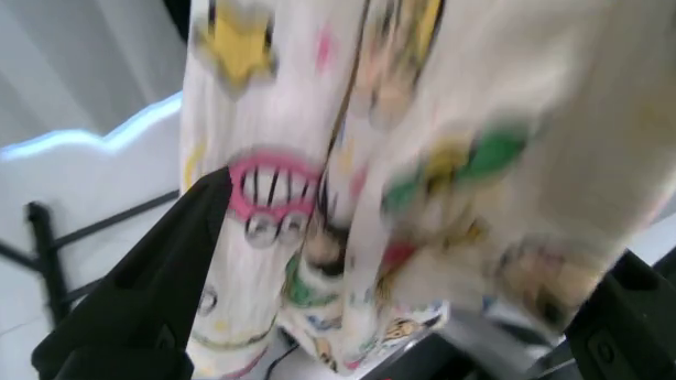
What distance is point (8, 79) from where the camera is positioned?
846 millimetres

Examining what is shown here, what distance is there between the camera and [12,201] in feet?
2.73

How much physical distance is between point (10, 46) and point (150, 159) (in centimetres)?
37.4

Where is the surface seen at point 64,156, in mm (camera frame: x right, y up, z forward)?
(-702, 85, 906)

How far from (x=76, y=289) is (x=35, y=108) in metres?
0.52

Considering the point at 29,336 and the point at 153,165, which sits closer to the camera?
the point at 29,336

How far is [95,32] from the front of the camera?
875 millimetres

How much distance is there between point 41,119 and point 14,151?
0.10 m

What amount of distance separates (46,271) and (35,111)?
18.64 inches

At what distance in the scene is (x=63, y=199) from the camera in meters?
0.85

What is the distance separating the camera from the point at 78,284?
2.485 ft

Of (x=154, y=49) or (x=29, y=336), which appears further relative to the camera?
(x=154, y=49)

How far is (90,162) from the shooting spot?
909mm

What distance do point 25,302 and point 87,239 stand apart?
15.9 centimetres

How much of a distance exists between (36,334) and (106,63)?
0.66 meters

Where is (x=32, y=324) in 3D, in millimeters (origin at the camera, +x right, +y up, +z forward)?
(-611, -269, 707)

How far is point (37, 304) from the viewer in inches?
28.61

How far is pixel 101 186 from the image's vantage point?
88.1 cm

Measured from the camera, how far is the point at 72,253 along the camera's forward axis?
2.592 ft

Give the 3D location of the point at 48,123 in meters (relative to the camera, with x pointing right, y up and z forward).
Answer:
(-0.770, 0.176, 0.940)
